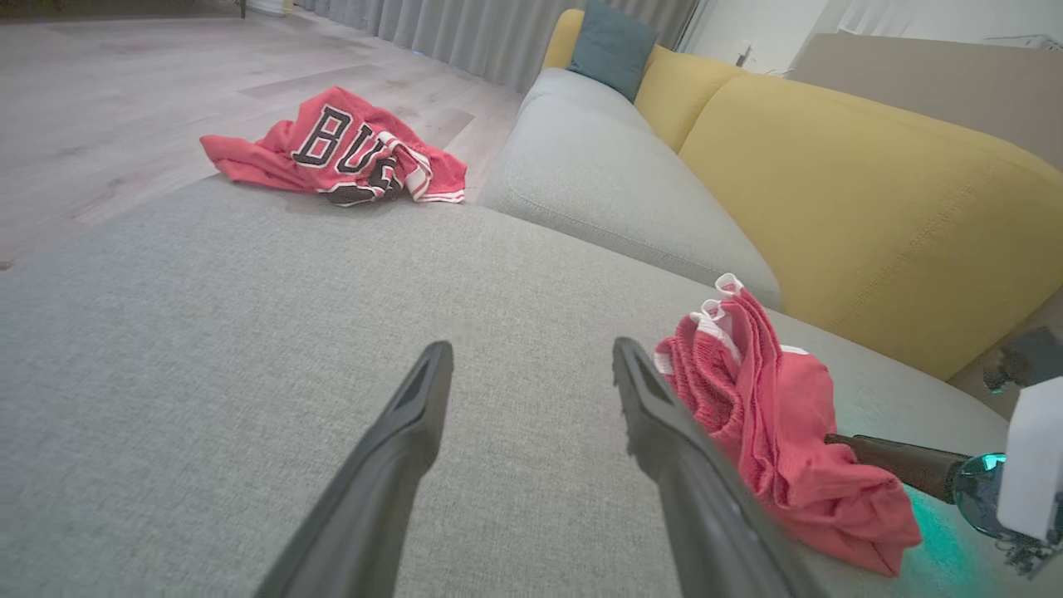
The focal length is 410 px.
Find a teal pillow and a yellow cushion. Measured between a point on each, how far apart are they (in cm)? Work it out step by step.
Teal pillow: pixel (614, 42), depth ≈ 235.6 cm
Yellow cushion: pixel (894, 208), depth ≈ 60.3 cm
Gap in the image plane ≈ 145.1 cm
Depth gap = 235.6 - 60.3 = 175.3 cm
Distance = √(gap in the image plane² + depth gap²) = √(145.1² + 175.3²) = 227.6 cm
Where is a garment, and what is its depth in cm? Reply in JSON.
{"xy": [349, 154], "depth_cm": 34.7}
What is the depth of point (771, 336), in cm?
24.5
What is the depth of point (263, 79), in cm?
159.4
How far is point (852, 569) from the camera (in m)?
0.23
